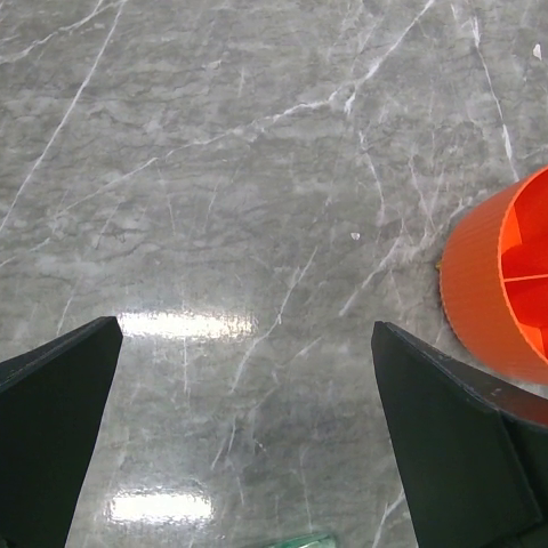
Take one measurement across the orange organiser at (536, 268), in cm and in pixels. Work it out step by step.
Actual span ~ 13.9 cm
Edges: (534, 174), (534, 381)
Span in pixels = 381 - 174 = 207 px
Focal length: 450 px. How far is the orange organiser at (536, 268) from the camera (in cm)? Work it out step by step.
Distance from the camera = focal length * actual span / span in pixels = 450 * 13.9 / 207 = 30.2 cm
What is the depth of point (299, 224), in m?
0.364
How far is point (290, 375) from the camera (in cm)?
34.2
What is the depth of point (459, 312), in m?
0.310
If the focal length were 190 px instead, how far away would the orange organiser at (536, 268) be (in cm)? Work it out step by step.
Distance from the camera = focal length * actual span / span in pixels = 190 * 13.9 / 207 = 12.8 cm
